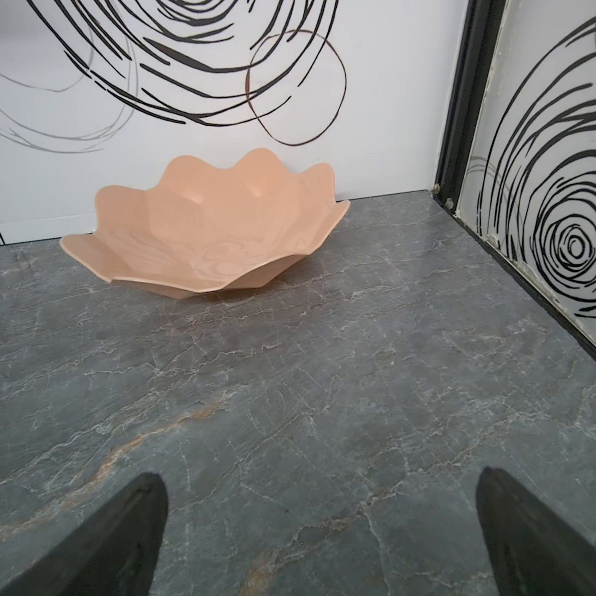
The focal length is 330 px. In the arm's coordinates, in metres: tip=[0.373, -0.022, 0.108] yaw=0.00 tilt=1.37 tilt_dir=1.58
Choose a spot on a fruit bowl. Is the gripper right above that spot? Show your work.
Fruit bowl: pixel (210, 232)
Spot straight below the gripper: (326, 591)
Error right in the picture ≈ -0.127 m
Error up in the picture ≈ 0.304 m
Picture right, in the arm's axes = (cos(yaw), sin(yaw)) = (cos(0.00), sin(0.00)) = (1.000, 0.000)
Picture up, in the arm's axes = (-sin(yaw), cos(yaw)) = (0.000, 1.000)
Move = error right × picture right + error up × picture up = -0.127 × (1.000, 0.000) + 0.304 × (0.000, 1.000) = (-0.127, 0.304) m
Target = tip + move = (0.373, -0.022) + (-0.127, 0.304) = (0.246, 0.282) m
Length of the move = √((-0.127)² + 0.304²) = 0.329 m
Lined up (within 0.02 m)? 0.329 ≥ 0.02, so no
